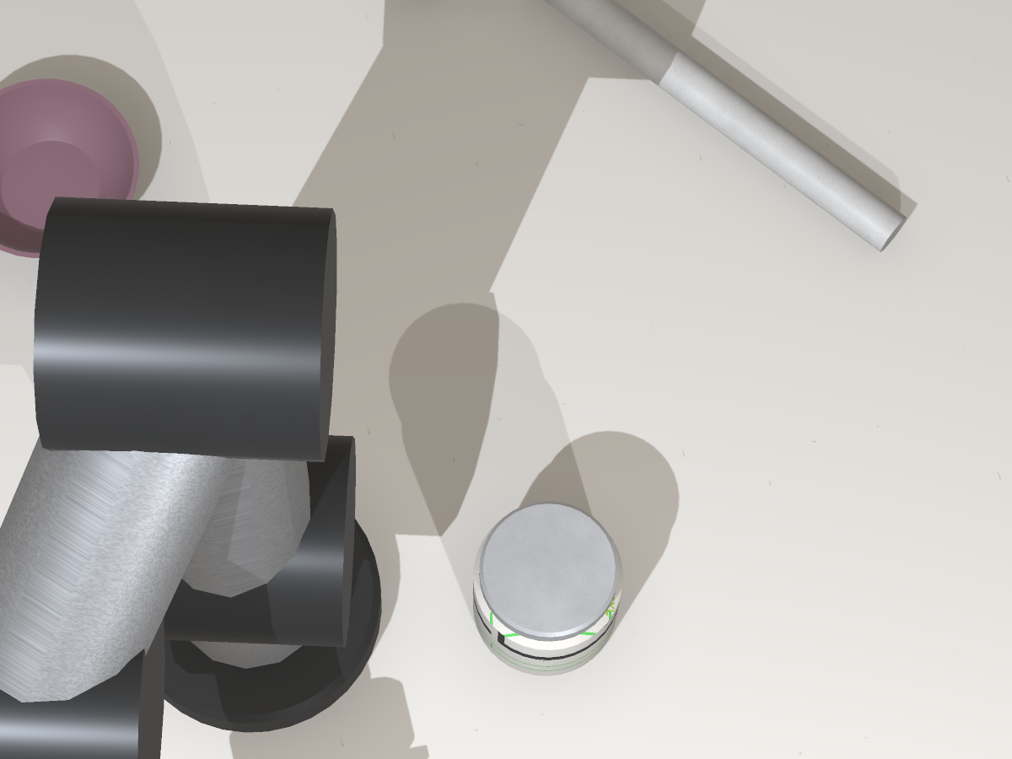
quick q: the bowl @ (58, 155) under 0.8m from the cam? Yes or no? No
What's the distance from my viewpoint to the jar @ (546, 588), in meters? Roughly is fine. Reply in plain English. Roughly 1.7m from the viewpoint.
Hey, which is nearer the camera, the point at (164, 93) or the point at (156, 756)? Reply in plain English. The point at (156, 756), I think.
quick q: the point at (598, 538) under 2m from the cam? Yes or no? Yes
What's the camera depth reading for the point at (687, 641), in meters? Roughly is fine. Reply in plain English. 1.8m, roughly.
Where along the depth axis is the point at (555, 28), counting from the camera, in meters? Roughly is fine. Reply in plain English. It's 1.9m away.
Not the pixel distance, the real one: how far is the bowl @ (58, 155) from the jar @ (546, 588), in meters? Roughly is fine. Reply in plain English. 0.4m
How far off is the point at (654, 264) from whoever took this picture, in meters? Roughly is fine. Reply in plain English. It's 1.9m away.
